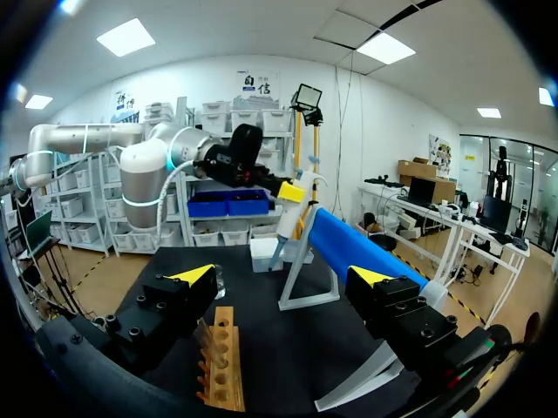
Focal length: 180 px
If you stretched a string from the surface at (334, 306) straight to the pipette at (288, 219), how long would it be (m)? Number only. 0.29
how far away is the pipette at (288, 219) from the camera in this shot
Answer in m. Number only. 0.31
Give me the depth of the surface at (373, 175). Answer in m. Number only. 2.75
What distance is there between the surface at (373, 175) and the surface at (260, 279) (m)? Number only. 2.80
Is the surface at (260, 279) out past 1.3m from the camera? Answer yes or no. No.
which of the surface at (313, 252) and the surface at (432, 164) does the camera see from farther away surface at (432, 164)
